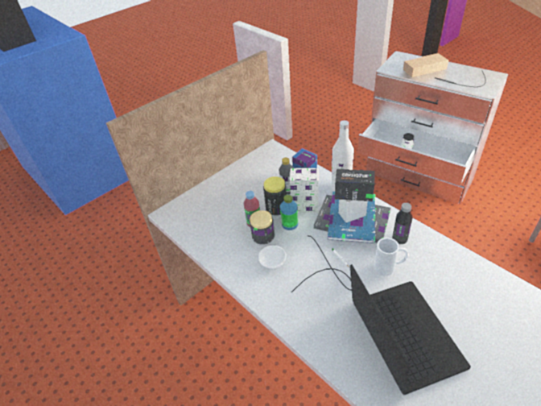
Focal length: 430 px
Operator: Estimate the distance that separates the bottle at (289, 213) and the laptop at (410, 332). Report lengths in m.
Robot: Approximately 0.54 m
Operator: What's the camera depth reading for the bottle at (289, 213)? Report lengths in m.
Robot: Approximately 1.48 m
Operator: is point (4, 14) more distant from the lens than the laptop at (410, 332)
Reply YES or NO.
Robot: YES
Operator: Which is nearest the camera out of point (432, 271) and point (94, 97)?
Robot: Point (432, 271)
Operator: How far back from the lens is point (369, 221)? Report lengths in m.
Robot: Approximately 1.50 m
Operator: What's the distance from my viewpoint to point (437, 253)? Report lengths in m.
Robot: Approximately 1.41 m
Operator: what is distance between point (437, 253) and point (4, 14)
Report lengths in m.
Robot: Approximately 2.16 m
Operator: camera to point (394, 234) distance pls
Report lengths in m.
Robot: Approximately 1.44 m
